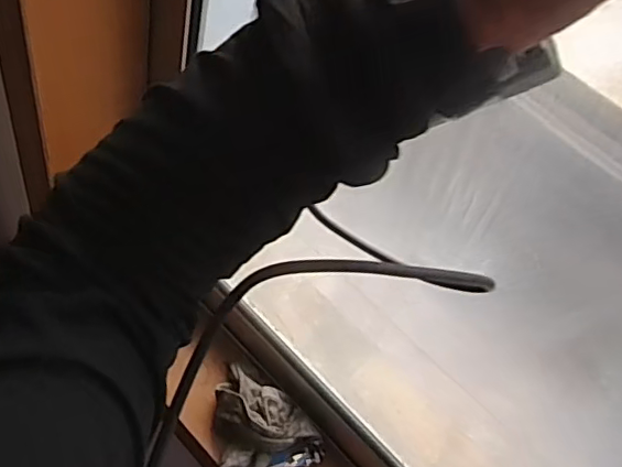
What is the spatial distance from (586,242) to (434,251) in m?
0.440

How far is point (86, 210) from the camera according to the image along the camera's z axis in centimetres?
24.2

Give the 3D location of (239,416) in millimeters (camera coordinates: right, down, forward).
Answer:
(-77, 193, 644)

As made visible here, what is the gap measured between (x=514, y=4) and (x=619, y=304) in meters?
1.995

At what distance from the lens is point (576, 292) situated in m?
2.091

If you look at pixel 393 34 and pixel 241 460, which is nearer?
pixel 393 34

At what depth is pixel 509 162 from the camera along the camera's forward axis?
198.7cm

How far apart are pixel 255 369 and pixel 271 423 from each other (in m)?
0.070

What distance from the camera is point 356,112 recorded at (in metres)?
0.234

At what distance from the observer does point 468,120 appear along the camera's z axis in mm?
1938

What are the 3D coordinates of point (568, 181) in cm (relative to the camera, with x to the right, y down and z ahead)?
(68.6, -13.2, 193.3)

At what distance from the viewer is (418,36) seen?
8.85 inches

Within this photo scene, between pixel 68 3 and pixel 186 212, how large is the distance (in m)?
0.282

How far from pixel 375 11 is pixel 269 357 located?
1.751 ft

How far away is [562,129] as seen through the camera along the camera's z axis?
188.4cm

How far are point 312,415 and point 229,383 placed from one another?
10.0cm

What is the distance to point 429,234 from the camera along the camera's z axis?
1.885 m

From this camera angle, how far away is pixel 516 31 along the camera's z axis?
0.767ft

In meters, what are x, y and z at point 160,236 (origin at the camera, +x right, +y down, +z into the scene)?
(-0.063, 0.001, 0.254)
